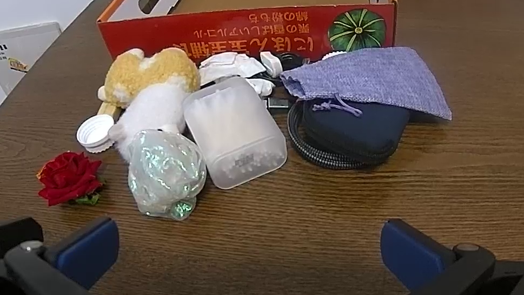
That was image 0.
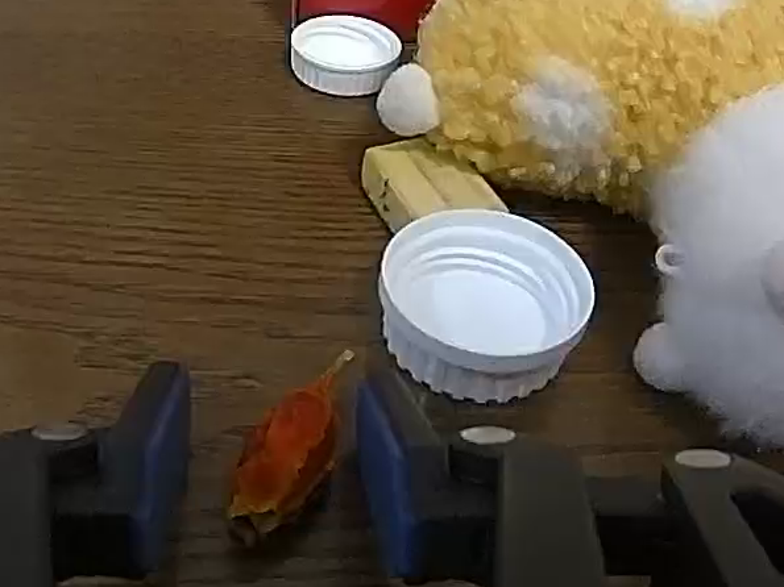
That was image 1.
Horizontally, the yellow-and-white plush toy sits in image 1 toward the right.
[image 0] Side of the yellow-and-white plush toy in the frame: left.
